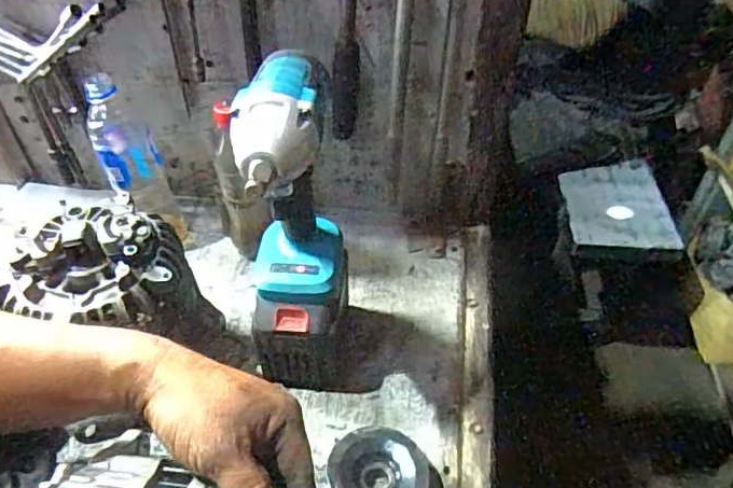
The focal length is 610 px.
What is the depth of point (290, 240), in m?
0.43
